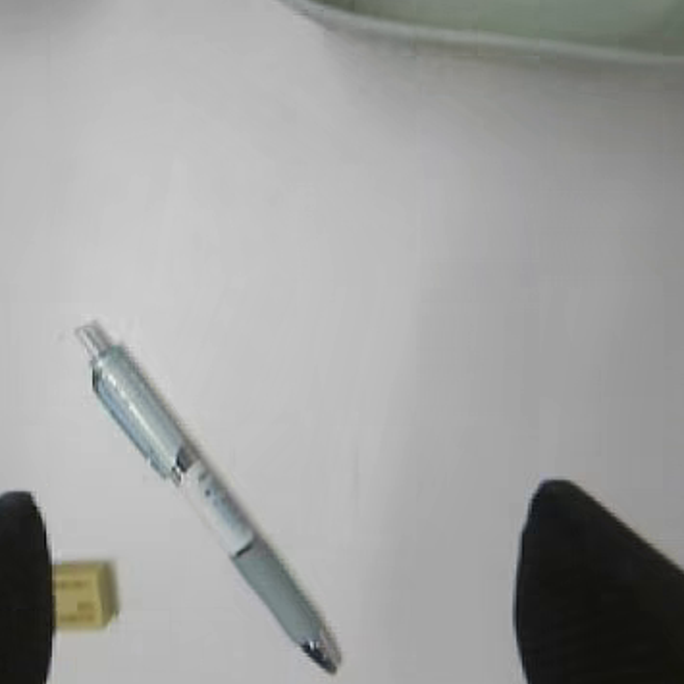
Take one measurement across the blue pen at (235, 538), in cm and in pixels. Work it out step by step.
True size ~ 14.7 cm
Endpoints: (79, 330), (334, 671)
Size in the image = sqrt((334 - 79)**2 + (671 - 330)**2) = 426 px
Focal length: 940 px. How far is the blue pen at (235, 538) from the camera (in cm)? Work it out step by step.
Distance = focal length * true size / size in the image = 940 * 14.7 / 426 = 32.4 cm
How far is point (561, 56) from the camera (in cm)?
22.2
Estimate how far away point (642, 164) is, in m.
0.293
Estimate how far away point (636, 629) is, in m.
0.087
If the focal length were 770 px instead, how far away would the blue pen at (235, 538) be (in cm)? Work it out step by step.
Distance = focal length * true size / size in the image = 770 * 14.7 / 426 = 26.6 cm
